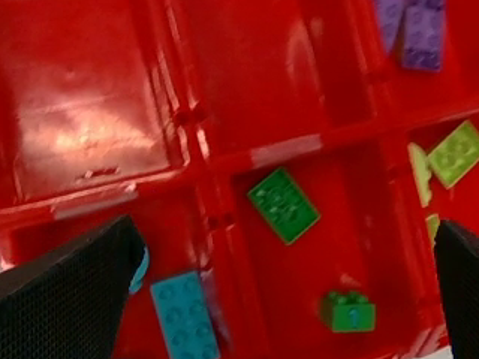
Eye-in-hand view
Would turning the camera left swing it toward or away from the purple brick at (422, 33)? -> Away from
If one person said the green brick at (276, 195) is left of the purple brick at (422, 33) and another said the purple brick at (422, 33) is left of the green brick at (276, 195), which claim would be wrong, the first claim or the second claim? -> The second claim
